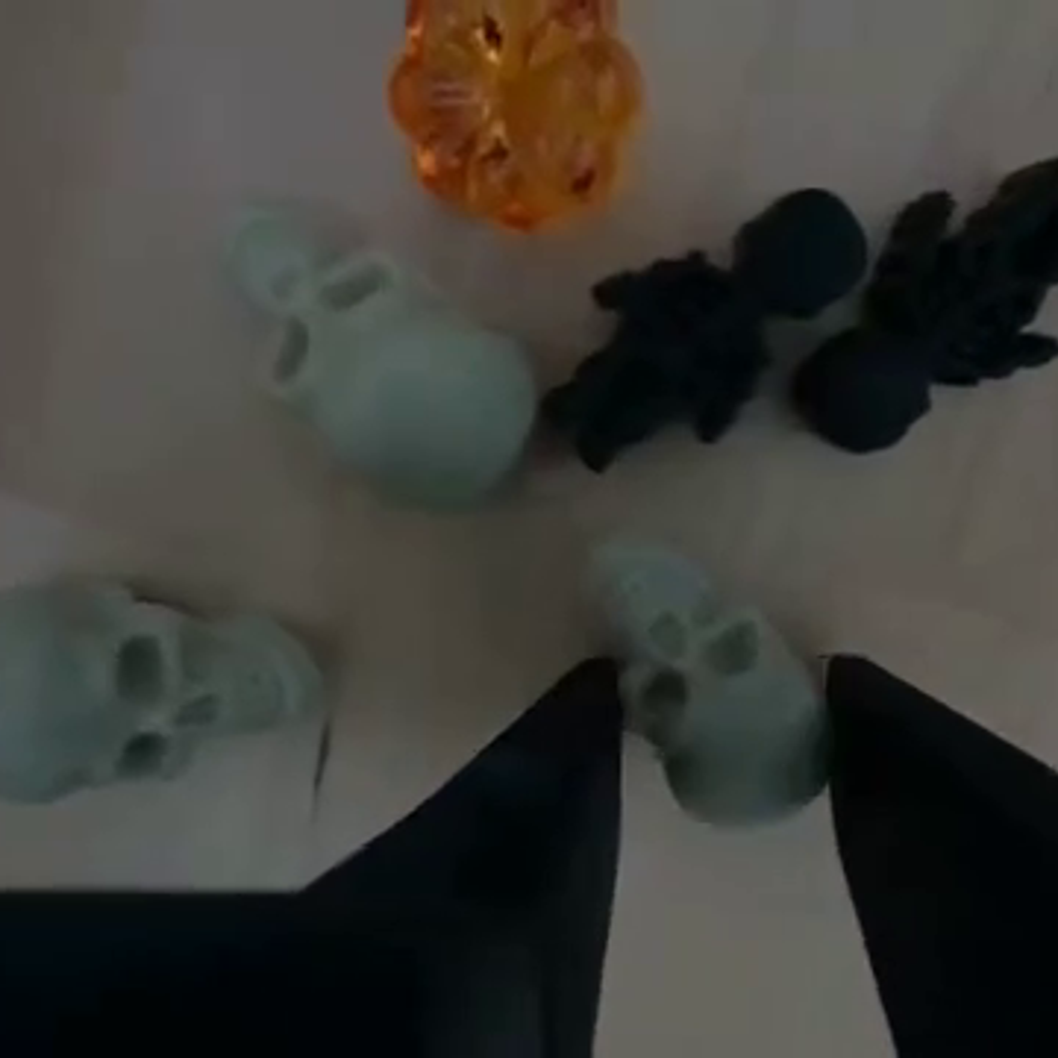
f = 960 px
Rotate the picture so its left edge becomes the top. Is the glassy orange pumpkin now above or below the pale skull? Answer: Above
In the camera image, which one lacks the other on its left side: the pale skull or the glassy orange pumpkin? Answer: The glassy orange pumpkin
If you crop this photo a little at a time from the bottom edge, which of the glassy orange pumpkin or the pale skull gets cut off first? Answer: The pale skull
